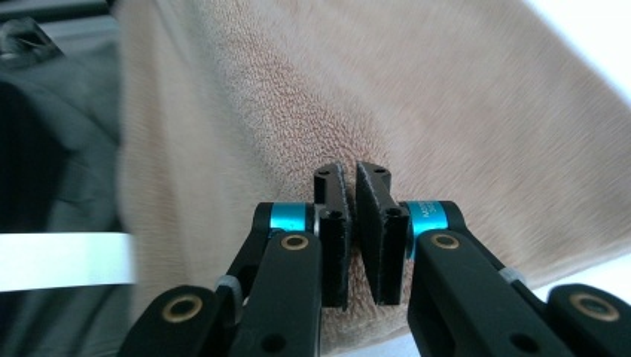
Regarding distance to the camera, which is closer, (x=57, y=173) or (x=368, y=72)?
(x=368, y=72)

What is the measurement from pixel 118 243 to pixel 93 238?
0.047 ft

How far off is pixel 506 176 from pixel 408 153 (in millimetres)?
57

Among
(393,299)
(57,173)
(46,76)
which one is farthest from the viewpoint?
(46,76)

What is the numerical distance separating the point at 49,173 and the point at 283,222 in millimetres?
295

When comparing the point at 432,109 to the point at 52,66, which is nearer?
the point at 432,109

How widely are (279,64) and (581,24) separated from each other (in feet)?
0.996

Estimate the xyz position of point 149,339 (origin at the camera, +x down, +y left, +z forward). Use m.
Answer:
(0.025, 0.026, 0.050)

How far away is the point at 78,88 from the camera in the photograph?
33.9cm

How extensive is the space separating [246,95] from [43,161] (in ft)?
0.728

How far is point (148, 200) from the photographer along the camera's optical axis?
202 millimetres

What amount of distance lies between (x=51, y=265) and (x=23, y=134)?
0.566ft

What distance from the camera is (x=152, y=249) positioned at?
0.188 metres

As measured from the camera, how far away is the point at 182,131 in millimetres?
221

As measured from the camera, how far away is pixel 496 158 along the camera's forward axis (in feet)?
0.598

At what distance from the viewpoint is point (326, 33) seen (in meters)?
0.208

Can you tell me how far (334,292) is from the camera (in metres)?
0.085

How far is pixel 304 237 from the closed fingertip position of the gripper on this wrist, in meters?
0.040

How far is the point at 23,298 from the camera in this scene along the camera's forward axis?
0.223m

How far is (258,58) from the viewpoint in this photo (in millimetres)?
191

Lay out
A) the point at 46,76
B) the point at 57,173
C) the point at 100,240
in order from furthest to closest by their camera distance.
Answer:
the point at 46,76 > the point at 57,173 > the point at 100,240

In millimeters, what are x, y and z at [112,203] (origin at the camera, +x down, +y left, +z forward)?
(21, 177, 281)

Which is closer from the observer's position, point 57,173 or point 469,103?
point 469,103

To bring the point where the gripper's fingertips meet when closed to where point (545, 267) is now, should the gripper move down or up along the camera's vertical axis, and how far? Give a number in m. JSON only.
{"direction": "down", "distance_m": 0.035}

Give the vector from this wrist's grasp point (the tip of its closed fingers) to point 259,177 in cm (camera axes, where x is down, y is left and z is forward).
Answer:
(-0.9, 3.8, 5.8)

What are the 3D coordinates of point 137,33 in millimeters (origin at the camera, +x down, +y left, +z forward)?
(-120, 145, 263)

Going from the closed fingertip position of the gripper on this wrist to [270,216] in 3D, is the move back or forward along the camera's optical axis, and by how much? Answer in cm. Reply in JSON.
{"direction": "back", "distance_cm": 2.5}
